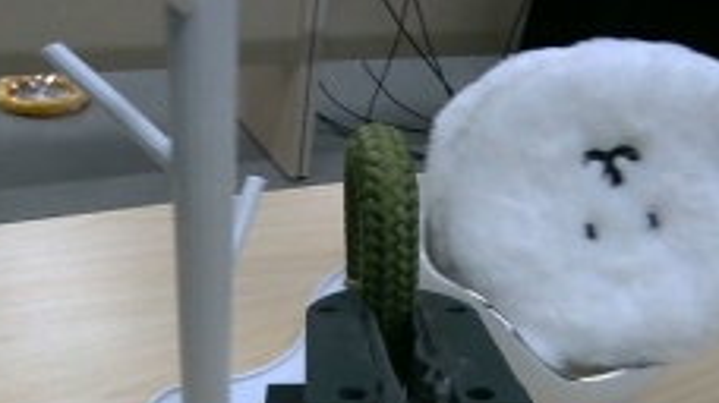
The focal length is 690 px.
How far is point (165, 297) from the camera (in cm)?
37.8
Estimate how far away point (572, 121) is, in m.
0.265
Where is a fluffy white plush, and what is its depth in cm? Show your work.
Location: (616, 177)
Edge pixels: (616, 39), (616, 366)
Size in the image = 366 - 39 = 327 px
Real size ≈ 12.8 cm
Depth = focal length · real size / size in the image = 690 · 12.8 / 327 = 27.0 cm
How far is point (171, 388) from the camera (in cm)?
30.2
